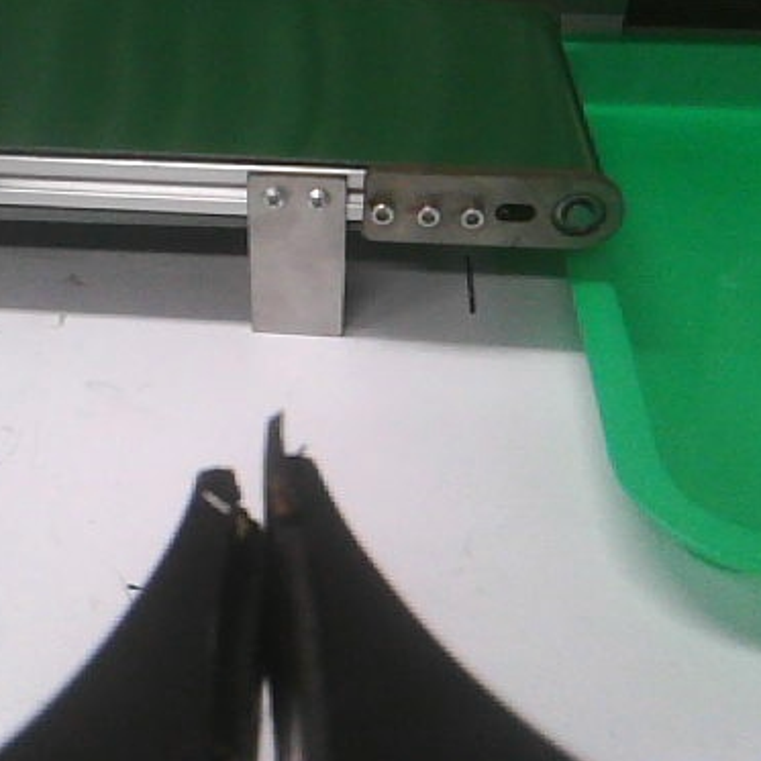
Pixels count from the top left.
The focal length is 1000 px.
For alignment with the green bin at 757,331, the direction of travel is right.
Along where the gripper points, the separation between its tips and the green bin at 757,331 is 0.236 m.
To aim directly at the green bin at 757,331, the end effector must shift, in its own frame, down.
